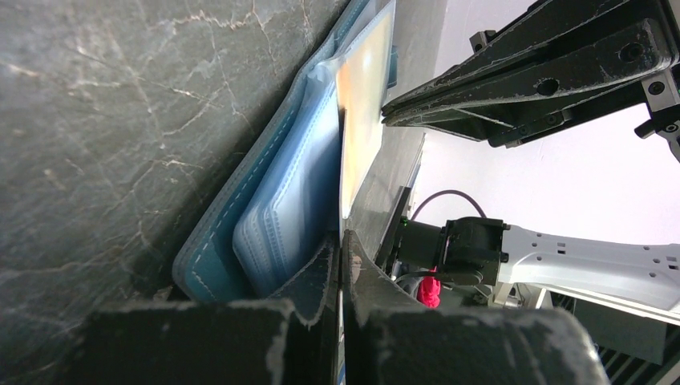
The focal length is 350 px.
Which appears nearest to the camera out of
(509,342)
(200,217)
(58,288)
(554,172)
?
(509,342)

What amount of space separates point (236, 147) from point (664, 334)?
137.8 cm

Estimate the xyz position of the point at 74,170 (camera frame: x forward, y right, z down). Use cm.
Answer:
(5.3, -4.2, -0.4)

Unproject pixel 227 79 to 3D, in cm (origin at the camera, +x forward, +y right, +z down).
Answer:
(8.3, -2.8, -2.7)

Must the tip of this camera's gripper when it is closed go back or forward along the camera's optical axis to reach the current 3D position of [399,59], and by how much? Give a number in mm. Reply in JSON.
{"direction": "forward", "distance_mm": 132}

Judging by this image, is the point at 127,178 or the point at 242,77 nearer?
the point at 127,178

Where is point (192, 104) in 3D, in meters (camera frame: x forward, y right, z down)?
(0.074, -0.033, -0.019)

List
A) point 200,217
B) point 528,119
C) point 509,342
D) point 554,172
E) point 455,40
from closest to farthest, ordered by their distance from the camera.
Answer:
point 509,342, point 200,217, point 528,119, point 455,40, point 554,172

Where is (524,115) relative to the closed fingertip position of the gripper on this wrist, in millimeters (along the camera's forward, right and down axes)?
(55, 108, -65)

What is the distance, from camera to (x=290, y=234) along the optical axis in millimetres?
101

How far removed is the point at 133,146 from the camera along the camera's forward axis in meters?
0.062

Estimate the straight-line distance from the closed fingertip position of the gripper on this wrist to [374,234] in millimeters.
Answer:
219

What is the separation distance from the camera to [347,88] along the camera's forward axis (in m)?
0.133

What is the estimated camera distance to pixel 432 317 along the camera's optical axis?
0.108 ft

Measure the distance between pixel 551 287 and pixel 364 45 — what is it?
443mm

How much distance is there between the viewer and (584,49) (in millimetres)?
159

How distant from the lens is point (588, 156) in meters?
0.646

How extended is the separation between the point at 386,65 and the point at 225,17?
0.375 feet

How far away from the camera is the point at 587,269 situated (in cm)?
40.5

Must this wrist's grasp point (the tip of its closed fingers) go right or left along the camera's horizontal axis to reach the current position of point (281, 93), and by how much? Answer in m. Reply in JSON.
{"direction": "left", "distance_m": 0.018}

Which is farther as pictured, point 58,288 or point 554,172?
point 554,172

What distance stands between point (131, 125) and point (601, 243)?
0.506 metres

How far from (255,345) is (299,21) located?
10.4 cm

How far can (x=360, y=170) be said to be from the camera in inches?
6.97

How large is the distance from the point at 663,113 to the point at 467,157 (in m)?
0.521

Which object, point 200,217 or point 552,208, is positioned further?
point 552,208

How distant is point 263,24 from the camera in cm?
9.1
